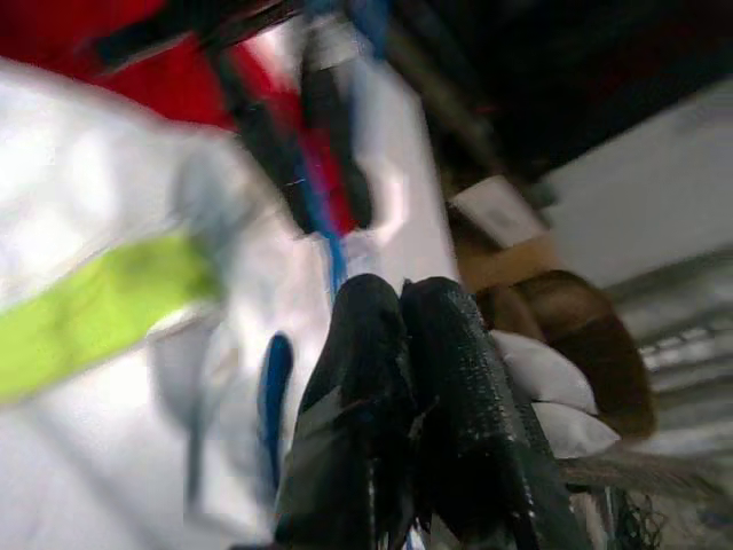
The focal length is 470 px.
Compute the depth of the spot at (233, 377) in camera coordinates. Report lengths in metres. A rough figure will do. 0.28 metres
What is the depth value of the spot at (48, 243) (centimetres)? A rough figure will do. 23 centimetres
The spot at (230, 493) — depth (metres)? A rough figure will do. 0.27 metres
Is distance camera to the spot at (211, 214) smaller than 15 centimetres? nope
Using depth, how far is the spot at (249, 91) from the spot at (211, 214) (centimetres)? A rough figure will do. 15 centimetres
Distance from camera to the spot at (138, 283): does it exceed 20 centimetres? yep
